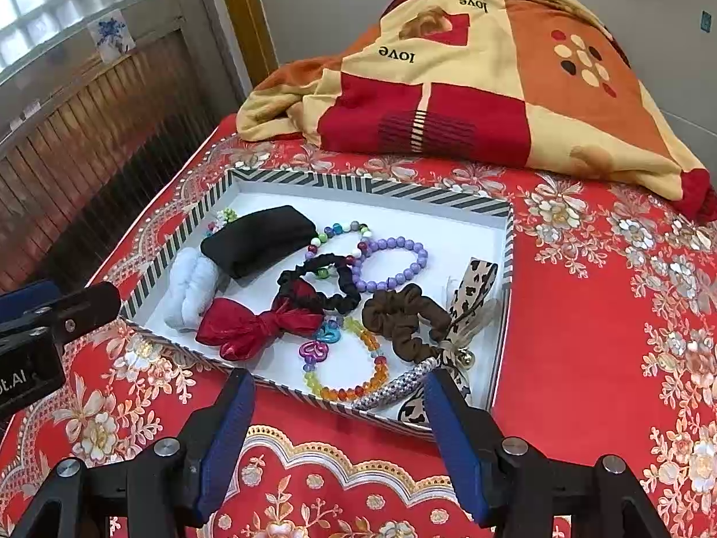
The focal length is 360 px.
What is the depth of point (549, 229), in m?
0.326
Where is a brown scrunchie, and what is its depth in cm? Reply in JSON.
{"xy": [389, 315], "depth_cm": 27.6}
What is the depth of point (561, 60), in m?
0.378
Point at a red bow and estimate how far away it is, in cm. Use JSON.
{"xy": [230, 325], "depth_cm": 28.8}
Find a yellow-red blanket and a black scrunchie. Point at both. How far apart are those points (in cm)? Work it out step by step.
Yellow-red blanket: at (486, 67), depth ≈ 39.3 cm
Black scrunchie: at (319, 302), depth ≈ 29.1 cm
Gap in the image plane ≈ 38.6 cm
Depth gap = 39.3 - 29.1 = 10.2 cm
Straight-line distance = sqrt(gap in the image plane^2 + depth gap^2) = sqrt(38.6^2 + 10.2^2) = 39.9 cm
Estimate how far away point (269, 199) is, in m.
0.415
